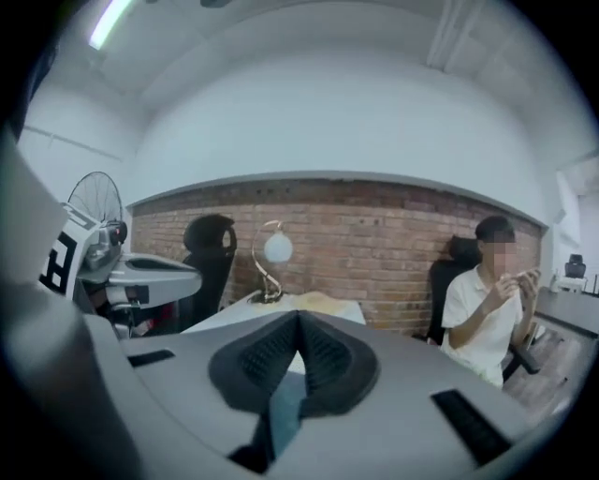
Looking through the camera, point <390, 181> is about 68.3 cm away.
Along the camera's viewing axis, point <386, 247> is 72.9 cm out.
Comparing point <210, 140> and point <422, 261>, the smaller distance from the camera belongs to point <422, 261>.
